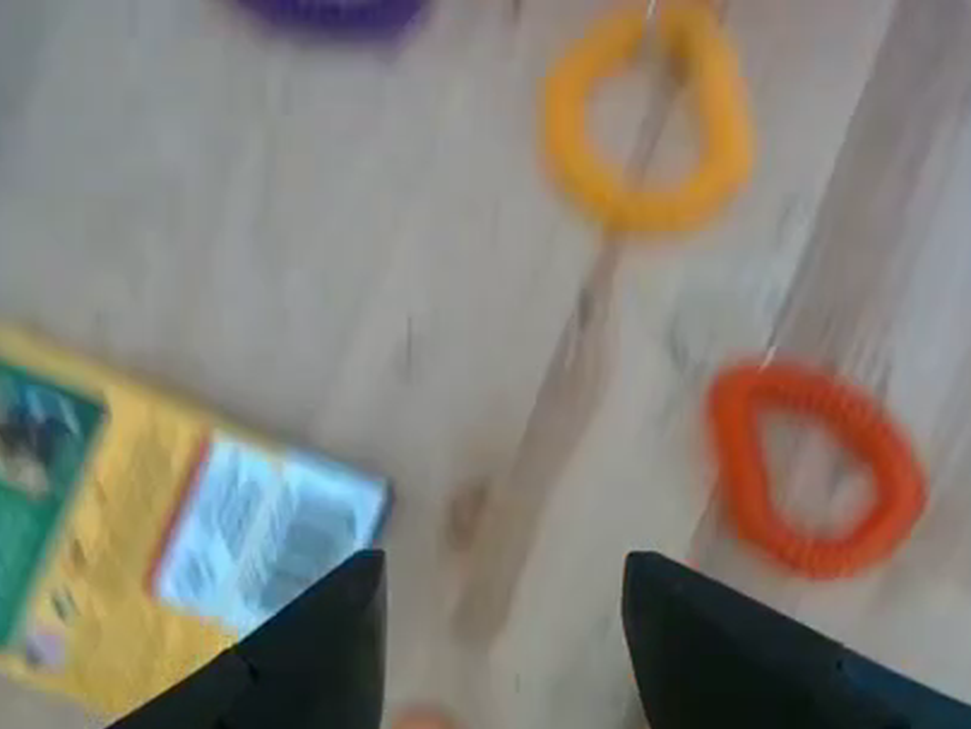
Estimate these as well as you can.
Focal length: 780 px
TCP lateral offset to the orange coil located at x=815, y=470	Right: 8.1cm
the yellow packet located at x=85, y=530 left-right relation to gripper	Left
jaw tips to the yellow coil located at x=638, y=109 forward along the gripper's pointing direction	10.5cm
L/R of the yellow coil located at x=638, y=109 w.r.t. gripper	Right
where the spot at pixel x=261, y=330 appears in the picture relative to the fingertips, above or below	Above
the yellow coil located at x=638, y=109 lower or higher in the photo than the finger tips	Higher
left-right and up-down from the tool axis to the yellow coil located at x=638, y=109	Right: 3.7cm and up: 6.7cm
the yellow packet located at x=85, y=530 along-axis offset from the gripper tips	6.1cm
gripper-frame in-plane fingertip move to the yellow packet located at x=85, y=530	Left: 9.0cm and down: 2.3cm
